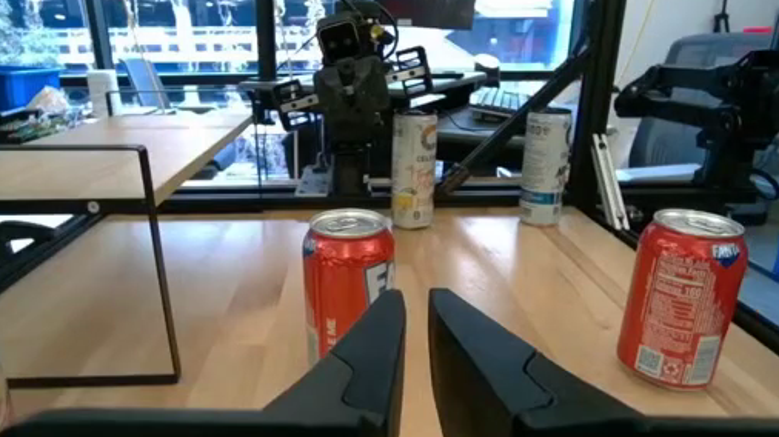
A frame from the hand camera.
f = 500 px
**Question:** In this picture, how far from the camera is the can at x=692, y=257?
a: 23cm
b: 32cm
**Answer:** b

**Question:** The pale canned beverage at x=414, y=125 less wide than 2cm?
a: Yes
b: No
**Answer:** b

**Question:** depth of the pale canned beverage at x=414, y=125
a: 133cm
b: 29cm
c: 14cm
d: 62cm
**Answer:** d

**Question:** Regardless of distance from the camera, is the can at x=692, y=257 or the pale canned beverage at x=414, y=125 bigger?
a: the can
b: the pale canned beverage
**Answer:** b

